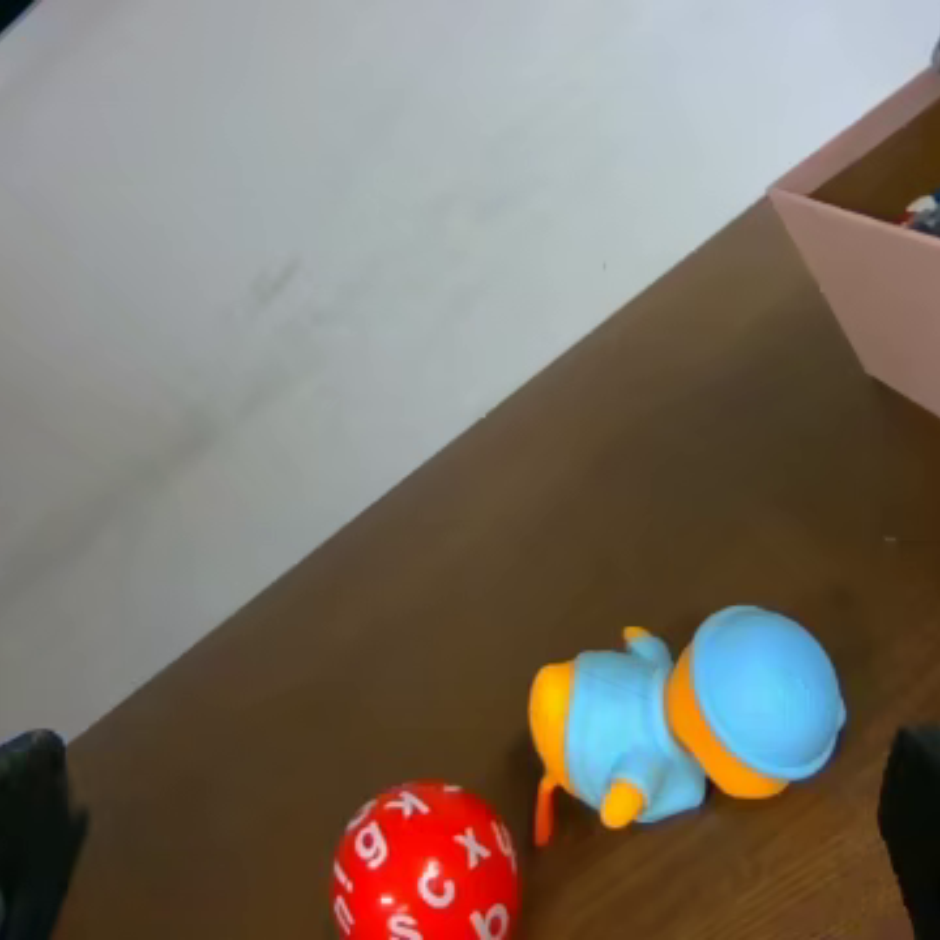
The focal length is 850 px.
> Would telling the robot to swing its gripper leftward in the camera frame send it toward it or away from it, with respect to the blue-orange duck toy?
away from it
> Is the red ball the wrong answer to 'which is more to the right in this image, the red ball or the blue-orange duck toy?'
yes
